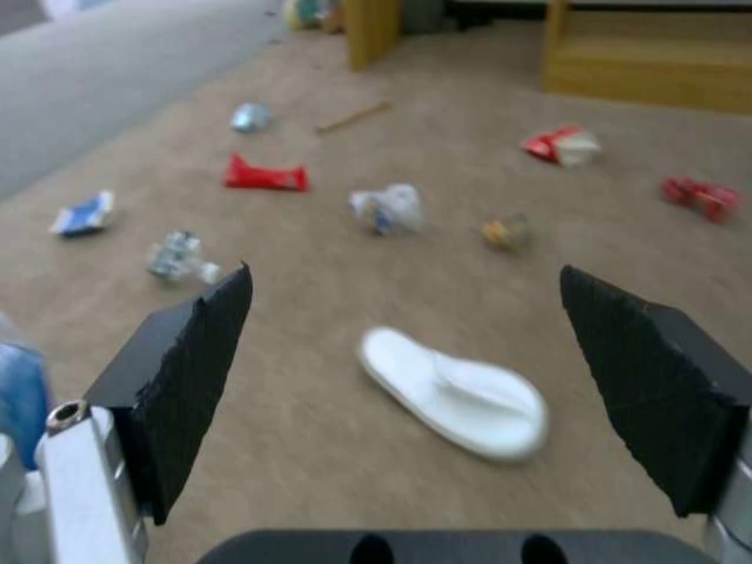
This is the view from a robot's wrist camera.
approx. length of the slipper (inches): 10
